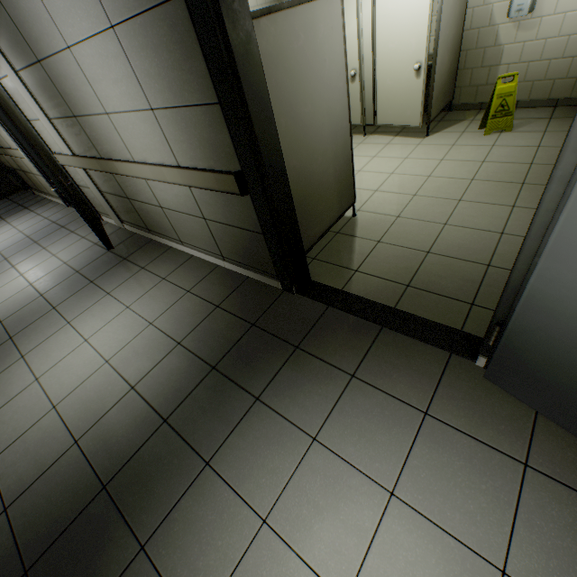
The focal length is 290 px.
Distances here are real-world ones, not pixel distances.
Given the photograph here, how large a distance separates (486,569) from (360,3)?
5.96 metres

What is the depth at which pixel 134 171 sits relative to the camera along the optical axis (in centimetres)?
305

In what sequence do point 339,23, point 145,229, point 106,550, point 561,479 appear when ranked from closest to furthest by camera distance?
point 561,479 < point 106,550 < point 339,23 < point 145,229

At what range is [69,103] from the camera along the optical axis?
301 centimetres

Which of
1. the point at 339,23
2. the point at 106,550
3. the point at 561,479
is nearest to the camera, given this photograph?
the point at 561,479

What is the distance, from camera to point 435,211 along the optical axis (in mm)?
3215

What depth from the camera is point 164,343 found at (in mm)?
2695

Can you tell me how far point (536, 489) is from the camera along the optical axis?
1.43 metres

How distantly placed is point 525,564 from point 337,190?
2875 millimetres

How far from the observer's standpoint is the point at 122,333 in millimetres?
2924

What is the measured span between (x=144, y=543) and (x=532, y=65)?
704cm

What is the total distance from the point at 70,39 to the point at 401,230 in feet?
10.9

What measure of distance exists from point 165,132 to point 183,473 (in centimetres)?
252

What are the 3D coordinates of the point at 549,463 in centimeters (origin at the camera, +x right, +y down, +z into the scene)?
(135, 90, 149)

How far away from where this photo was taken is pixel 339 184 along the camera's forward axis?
2.99 m

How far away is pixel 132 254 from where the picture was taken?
4035 millimetres

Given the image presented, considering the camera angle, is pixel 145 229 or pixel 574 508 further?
pixel 145 229

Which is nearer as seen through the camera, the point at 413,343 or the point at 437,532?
the point at 437,532

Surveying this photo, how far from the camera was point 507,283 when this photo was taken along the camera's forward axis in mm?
1438

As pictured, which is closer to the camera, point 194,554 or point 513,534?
point 513,534

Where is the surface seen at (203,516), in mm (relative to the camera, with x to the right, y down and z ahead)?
(-489, 1307, 1656)

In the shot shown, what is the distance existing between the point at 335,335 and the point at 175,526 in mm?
1578

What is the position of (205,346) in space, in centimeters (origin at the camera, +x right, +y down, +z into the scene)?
(-74, 51, 255)
